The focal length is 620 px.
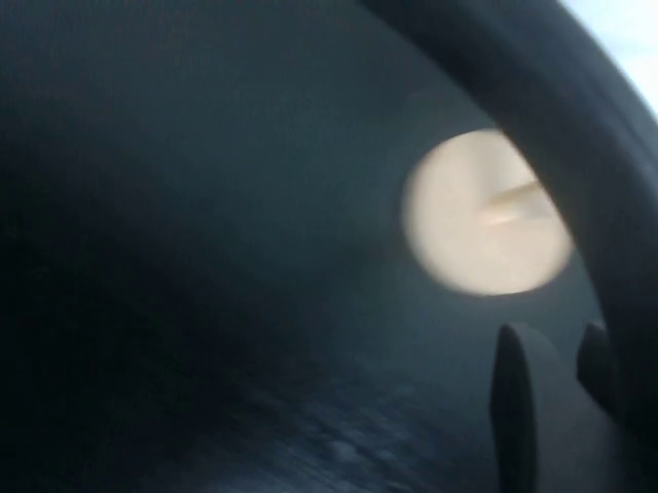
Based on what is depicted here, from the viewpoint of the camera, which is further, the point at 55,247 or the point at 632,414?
the point at 55,247

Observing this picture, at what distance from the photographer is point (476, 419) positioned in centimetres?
40.8

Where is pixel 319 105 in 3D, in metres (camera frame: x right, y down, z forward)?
(-0.001, -0.100, 0.418)

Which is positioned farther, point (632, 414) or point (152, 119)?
point (152, 119)

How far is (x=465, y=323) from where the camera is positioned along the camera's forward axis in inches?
16.54

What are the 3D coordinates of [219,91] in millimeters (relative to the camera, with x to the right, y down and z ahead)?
(-64, -103, 395)

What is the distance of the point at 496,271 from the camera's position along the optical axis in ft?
1.411

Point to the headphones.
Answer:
(535,113)

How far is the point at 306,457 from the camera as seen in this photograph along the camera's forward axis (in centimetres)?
37.2

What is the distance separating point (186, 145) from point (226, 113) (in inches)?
1.34

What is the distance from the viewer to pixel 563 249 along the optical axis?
45.0 cm

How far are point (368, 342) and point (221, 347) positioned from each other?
0.094 metres

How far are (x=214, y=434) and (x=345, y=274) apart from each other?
0.418 ft

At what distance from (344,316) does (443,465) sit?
112mm

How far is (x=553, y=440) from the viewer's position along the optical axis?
0.250ft

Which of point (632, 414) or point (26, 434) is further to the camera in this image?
point (26, 434)

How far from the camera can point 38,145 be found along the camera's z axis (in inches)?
14.09

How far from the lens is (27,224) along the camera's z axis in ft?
1.155
